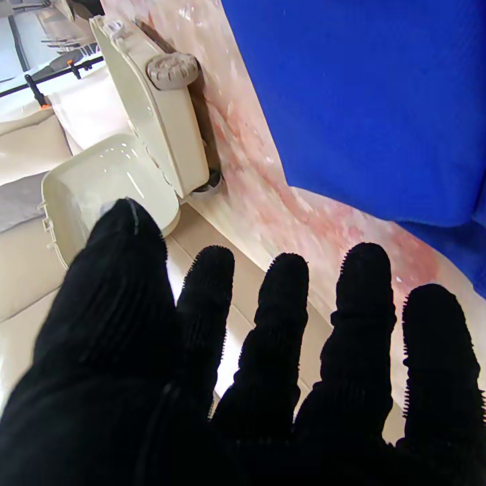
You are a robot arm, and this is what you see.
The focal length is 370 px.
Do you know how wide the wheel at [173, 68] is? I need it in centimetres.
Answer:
5.7 centimetres
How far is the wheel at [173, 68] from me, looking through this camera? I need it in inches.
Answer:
16.0 inches
